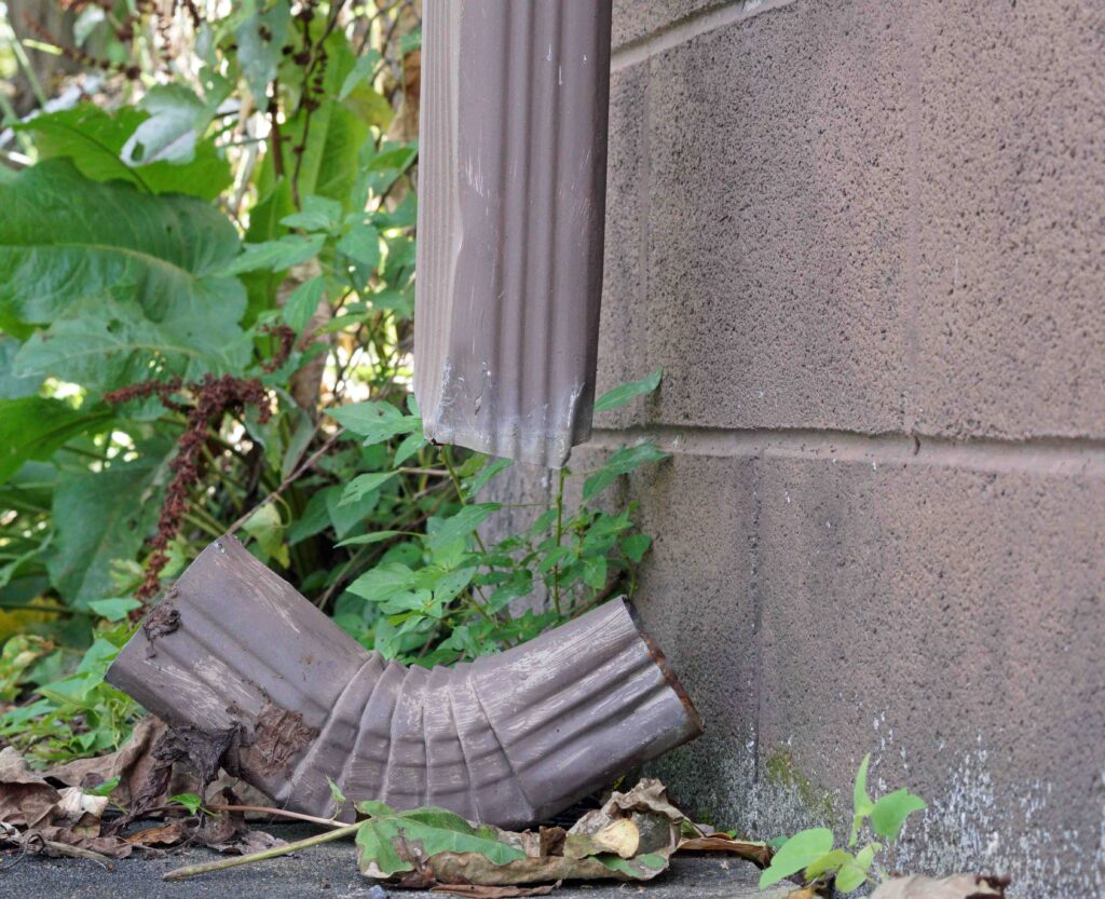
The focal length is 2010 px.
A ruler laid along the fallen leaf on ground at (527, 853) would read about 132 millimetres.
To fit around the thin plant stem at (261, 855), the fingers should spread 3 millimetres.
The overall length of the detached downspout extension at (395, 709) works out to 266 millimetres.
